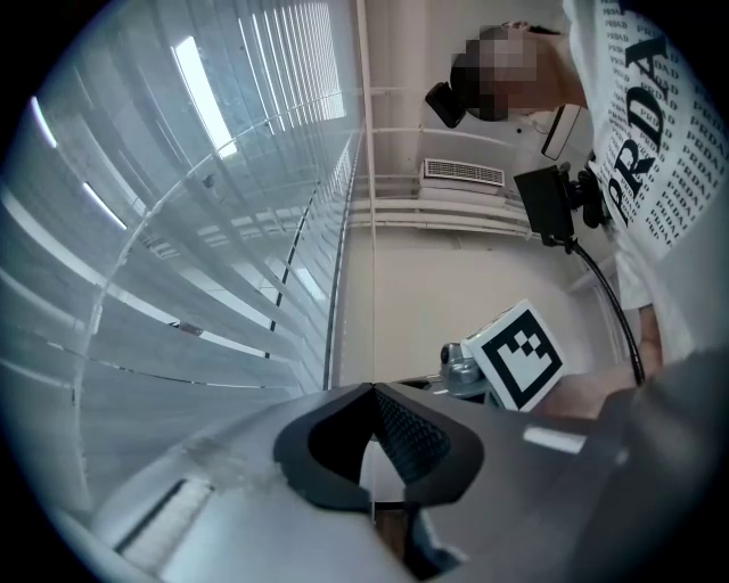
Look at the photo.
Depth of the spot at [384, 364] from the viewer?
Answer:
Somewhere near 4.3ft.
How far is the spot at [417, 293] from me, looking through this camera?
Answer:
5.1ft or so.
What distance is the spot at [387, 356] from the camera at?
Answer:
The depth is 4.4ft.
